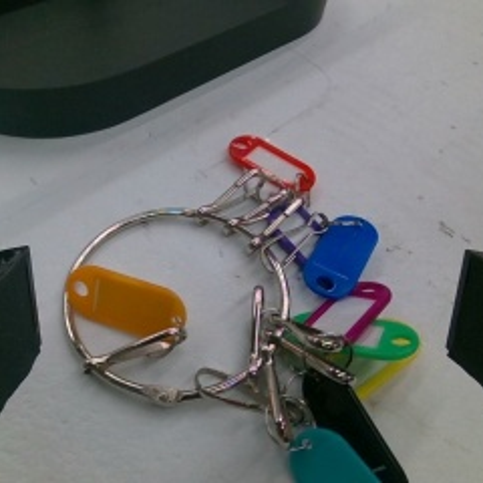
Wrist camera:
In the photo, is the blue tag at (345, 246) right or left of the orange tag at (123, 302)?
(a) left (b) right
b
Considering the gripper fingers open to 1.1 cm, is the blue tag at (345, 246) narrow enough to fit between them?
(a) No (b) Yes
a
